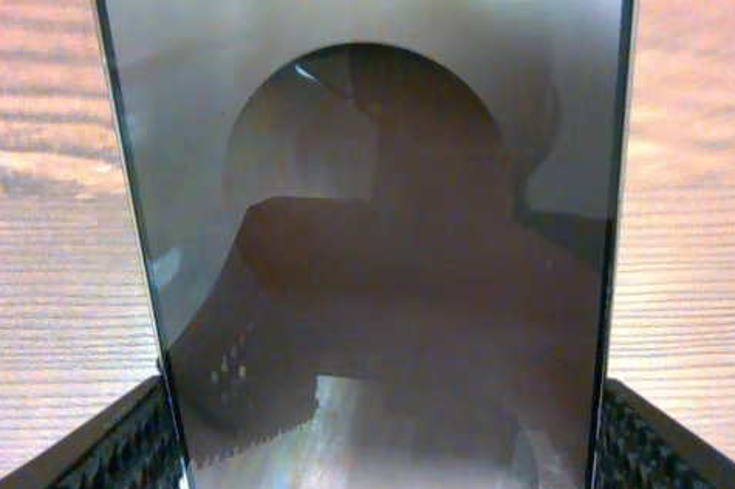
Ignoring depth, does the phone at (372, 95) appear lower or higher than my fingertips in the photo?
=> Higher.
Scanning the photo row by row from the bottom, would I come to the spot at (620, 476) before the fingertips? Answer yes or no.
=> Yes.
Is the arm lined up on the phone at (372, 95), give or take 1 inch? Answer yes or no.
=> No.
